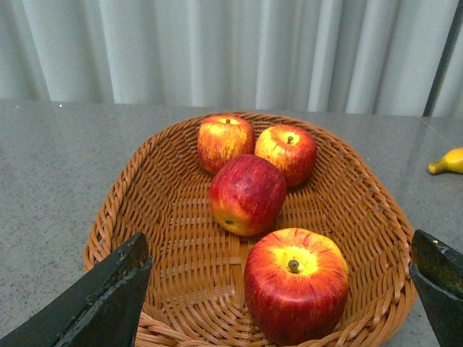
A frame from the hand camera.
Q1. Give the vertical distance between the gripper's pointing direction and the brown wicker basket located at (194, 312) in the hand-mounted camera view. (in centimeters) Tell me briefly.
A1. About 13.5 centimeters down.

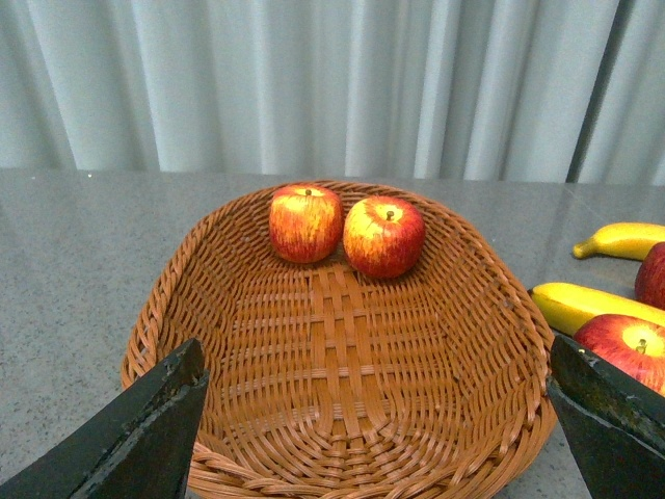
Q2. Give the vertical distance between the gripper's pointing direction and the dark red apple located at (629, 342) in the hand-mounted camera view. (in centimeters) Tell me briefly.
A2. About 9.5 centimeters down.

